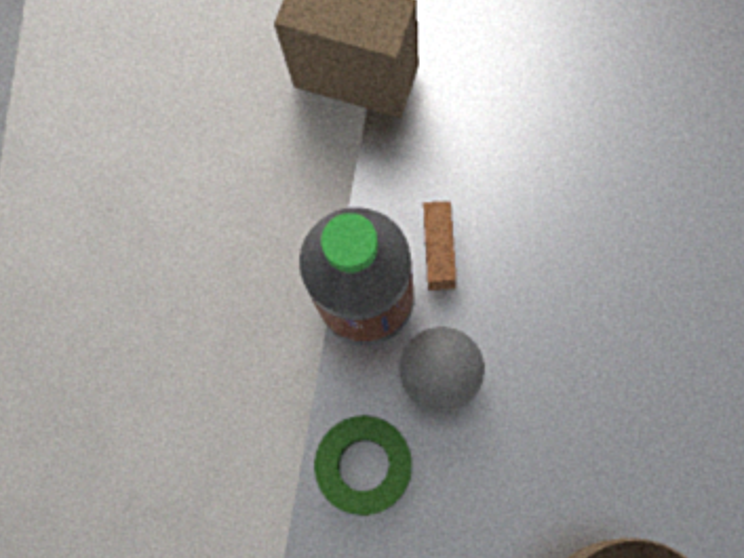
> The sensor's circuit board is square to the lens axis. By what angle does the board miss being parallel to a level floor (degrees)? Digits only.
15
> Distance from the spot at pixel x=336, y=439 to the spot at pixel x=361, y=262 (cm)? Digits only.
14.6
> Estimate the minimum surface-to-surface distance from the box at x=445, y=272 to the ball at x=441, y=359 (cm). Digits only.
3.1
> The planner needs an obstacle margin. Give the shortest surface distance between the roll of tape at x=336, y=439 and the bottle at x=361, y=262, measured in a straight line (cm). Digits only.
4.8
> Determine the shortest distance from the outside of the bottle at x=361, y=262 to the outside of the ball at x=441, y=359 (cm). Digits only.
1.4
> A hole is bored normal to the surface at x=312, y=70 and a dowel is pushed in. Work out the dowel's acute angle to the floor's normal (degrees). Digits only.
90
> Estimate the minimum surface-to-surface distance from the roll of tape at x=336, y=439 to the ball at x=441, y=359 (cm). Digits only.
2.0
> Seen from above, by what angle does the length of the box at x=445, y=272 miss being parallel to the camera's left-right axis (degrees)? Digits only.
88
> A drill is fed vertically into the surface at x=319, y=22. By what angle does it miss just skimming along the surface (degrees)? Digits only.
89
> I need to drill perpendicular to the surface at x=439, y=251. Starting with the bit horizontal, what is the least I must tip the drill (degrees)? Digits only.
90
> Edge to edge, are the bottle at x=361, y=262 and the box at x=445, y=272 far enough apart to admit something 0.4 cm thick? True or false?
True
